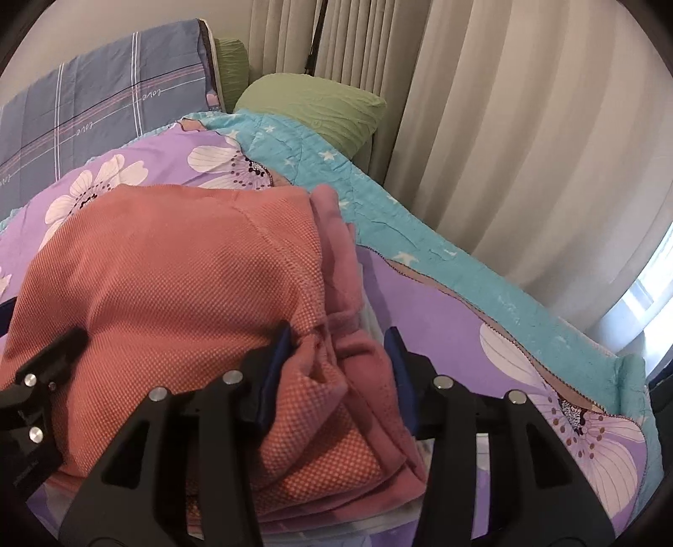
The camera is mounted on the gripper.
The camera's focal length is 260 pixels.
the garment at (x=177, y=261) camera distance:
9.6 cm
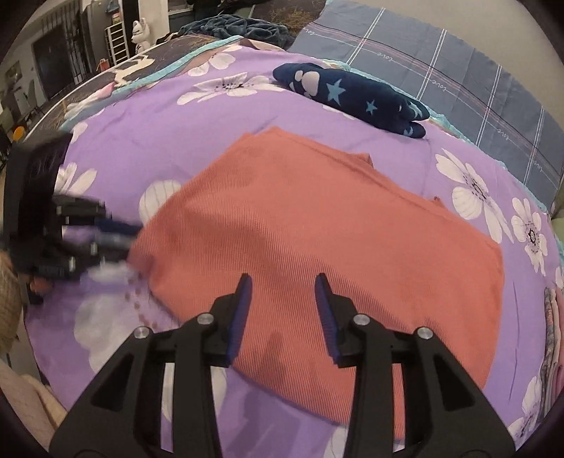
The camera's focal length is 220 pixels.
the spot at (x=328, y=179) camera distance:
24.9 cm
